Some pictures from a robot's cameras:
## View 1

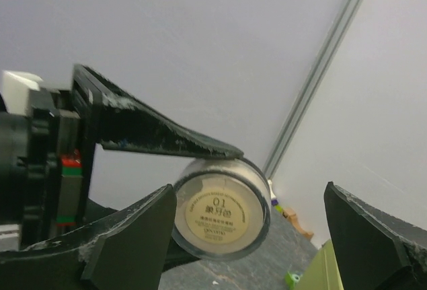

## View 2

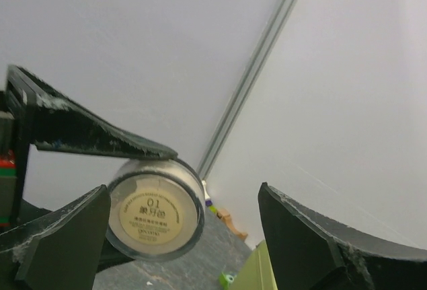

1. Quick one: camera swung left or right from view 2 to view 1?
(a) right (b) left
b
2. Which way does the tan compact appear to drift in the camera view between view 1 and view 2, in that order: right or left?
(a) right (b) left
b
